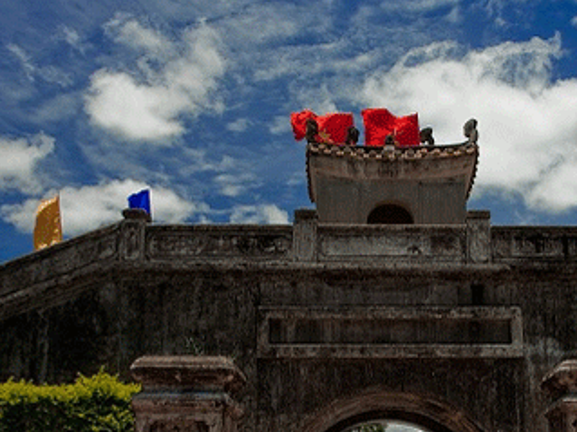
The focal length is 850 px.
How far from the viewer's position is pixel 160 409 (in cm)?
939

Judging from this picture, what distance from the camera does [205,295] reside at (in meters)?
13.9

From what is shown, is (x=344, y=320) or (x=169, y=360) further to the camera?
(x=344, y=320)

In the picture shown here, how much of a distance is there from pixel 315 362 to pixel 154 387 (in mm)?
4163

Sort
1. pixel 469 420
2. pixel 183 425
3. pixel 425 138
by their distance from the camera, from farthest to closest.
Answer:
pixel 425 138 > pixel 469 420 > pixel 183 425

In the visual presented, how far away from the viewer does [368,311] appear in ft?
43.6

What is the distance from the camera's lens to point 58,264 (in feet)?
47.4

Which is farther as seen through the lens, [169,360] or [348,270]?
[348,270]

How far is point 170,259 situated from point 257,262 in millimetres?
1446

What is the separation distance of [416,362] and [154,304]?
14.4 feet

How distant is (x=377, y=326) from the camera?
13.3 m

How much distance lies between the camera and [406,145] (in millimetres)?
19129

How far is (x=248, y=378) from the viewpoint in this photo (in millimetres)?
13198

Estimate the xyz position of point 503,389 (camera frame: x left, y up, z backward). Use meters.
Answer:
(-3.34, -2.69, -12.81)

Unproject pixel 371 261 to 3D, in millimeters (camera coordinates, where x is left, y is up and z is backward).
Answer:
(-1357, -737, -13751)

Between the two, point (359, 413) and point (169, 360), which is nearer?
point (169, 360)

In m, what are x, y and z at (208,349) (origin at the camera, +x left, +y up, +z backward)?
(1.26, -2.15, -13.64)

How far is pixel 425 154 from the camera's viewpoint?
1758 cm

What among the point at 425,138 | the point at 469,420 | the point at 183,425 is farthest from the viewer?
the point at 425,138

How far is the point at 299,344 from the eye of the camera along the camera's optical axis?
13332 mm

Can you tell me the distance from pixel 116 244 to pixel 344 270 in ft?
12.5

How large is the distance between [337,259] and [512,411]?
370cm

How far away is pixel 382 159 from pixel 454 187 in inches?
64.4
